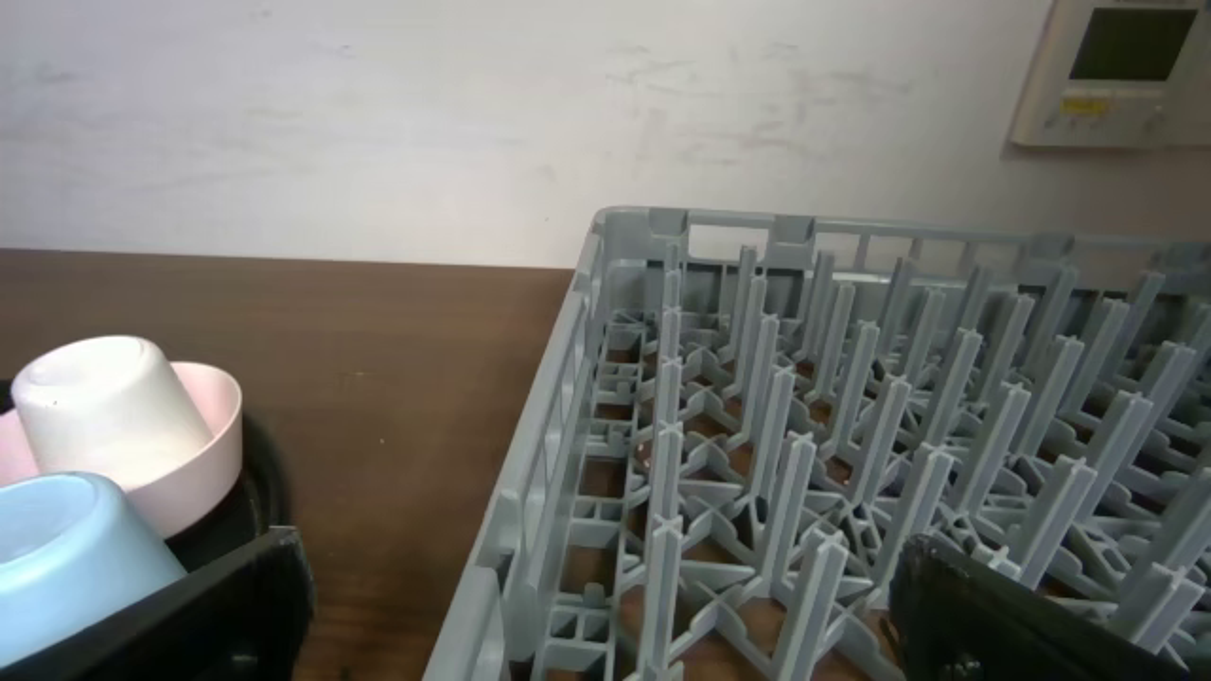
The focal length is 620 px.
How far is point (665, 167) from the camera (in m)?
0.571
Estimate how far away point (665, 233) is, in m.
0.468
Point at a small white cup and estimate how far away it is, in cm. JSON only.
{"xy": [110, 419], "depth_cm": 27.7}
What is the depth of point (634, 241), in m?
0.468
